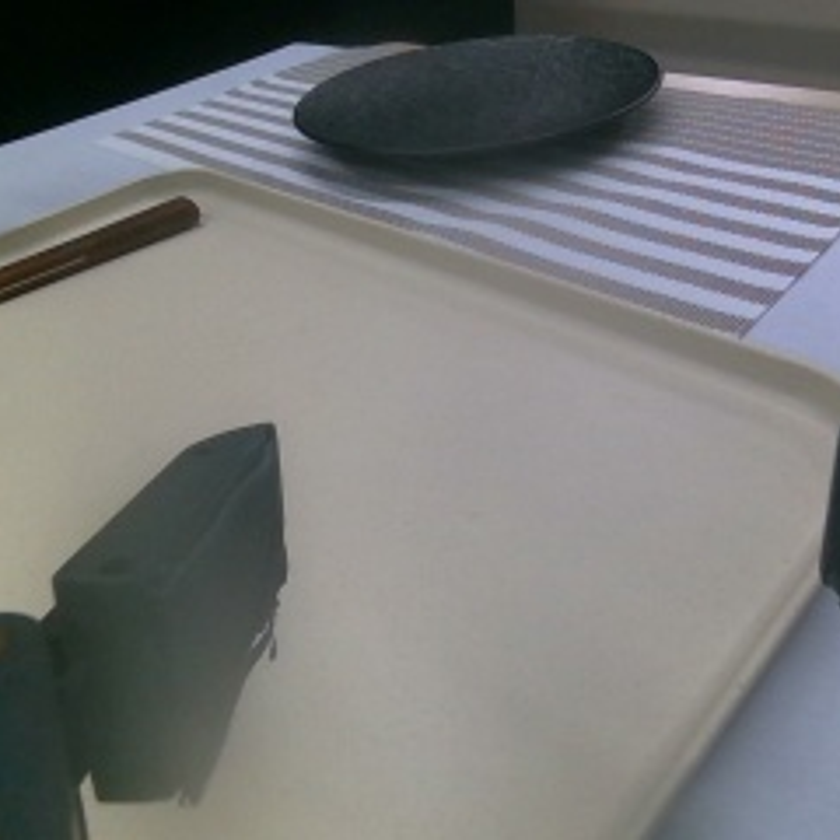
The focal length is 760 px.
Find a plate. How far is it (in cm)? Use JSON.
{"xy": [481, 92], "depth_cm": 46.5}
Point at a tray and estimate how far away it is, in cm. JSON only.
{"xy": [446, 435], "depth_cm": 22.6}
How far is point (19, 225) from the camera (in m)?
0.398
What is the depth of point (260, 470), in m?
0.085
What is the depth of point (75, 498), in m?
0.222
